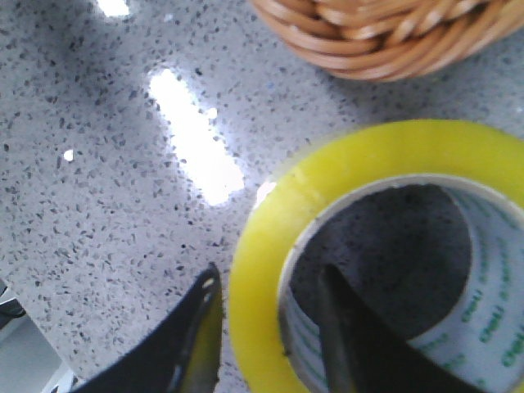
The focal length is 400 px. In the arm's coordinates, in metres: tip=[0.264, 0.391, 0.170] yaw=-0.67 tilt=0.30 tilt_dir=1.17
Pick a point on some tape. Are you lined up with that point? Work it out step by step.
Tape: pixel (476, 161)
Where the gripper would land: (267, 296)
Offset right in the picture ≈ 0.054 m
Offset up in the picture ≈ 0.038 m
Picture right, in the arm's axes = (cos(yaw), sin(yaw)) = (cos(-0.67), sin(-0.67)) = (0.784, -0.621)
Picture up, in the arm's axes = (-sin(yaw), cos(yaw)) = (0.621, 0.784)
Move = offset right × picture right + offset up × picture up = 0.054 × (0.784, -0.621) + 0.038 × (0.621, 0.784) = (0.066, -0.004) m
Goal = tip + move = (0.264, 0.391) + (0.066, -0.004) = (0.330, 0.387) m
Distance to move = √(0.066² + (-0.004)²) = 0.066 m
Lined up (within 0.02 m)? 0.066 ≥ 0.02, so no
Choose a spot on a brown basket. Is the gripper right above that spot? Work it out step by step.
Brown basket: pixel (372, 40)
Where the gripper would land: (267, 296)
Offset right in the picture ≈ 0.027 m
Offset up in the picture ≈ 0.065 m
Picture right, in the arm's axes = (cos(yaw), sin(yaw)) = (cos(-0.67), sin(-0.67)) = (0.784, -0.621)
Picture up, in the arm's axes = (-sin(yaw), cos(yaw)) = (0.621, 0.784)
Move = offset right × picture right + offset up × picture up = 0.027 × (0.784, -0.621) + 0.065 × (0.621, 0.784) = (0.062, 0.034) m
Goal = tip + move = (0.264, 0.391) + (0.062, 0.034) = (0.326, 0.425) m
Distance to move = √(0.062² + 0.034²) = 0.071 m
Lined up (within 0.02 m)? 0.071 ≥ 0.02, so no
